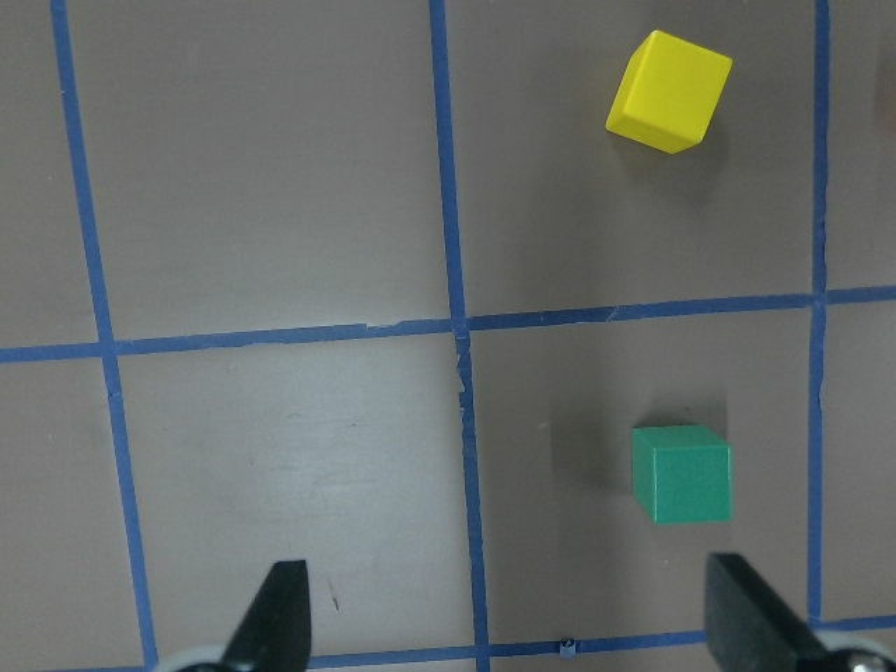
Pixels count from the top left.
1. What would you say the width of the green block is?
6.2 centimetres
